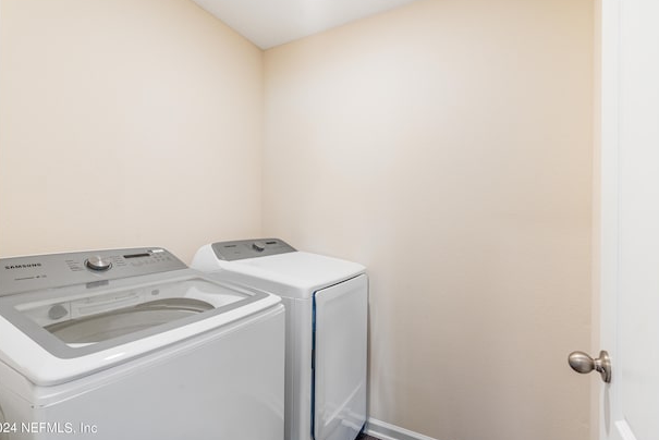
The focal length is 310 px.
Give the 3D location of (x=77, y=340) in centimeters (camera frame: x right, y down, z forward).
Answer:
(-76, 37, 95)

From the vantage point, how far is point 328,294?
1427 millimetres

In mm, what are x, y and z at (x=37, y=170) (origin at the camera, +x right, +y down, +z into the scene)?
(-1132, -193, 1202)

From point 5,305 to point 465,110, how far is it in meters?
1.93

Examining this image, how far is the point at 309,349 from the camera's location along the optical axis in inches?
52.3

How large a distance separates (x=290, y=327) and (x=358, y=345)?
0.57 m

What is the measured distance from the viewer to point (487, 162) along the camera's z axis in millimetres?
1570

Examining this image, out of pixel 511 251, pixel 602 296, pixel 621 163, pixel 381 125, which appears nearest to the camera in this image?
pixel 621 163

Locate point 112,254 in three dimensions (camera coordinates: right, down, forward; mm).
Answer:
(-902, 142, 1298)

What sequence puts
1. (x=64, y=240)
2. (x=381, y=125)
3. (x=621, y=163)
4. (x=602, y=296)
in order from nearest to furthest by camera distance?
1. (x=621, y=163)
2. (x=602, y=296)
3. (x=64, y=240)
4. (x=381, y=125)

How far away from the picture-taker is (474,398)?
5.30 feet

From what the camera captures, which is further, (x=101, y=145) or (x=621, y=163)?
(x=101, y=145)

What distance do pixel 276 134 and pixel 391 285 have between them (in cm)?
130

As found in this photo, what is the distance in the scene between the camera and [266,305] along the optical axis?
3.54 ft

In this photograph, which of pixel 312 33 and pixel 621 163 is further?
pixel 312 33

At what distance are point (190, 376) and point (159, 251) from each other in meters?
0.84

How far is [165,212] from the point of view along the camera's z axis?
65.5 inches

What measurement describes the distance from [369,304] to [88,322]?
1344mm

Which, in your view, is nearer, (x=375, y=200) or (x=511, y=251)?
(x=511, y=251)

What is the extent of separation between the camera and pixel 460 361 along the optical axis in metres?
1.64

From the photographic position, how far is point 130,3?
1.47 m

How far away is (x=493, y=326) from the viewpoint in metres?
1.57

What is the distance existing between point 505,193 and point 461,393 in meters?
1.05
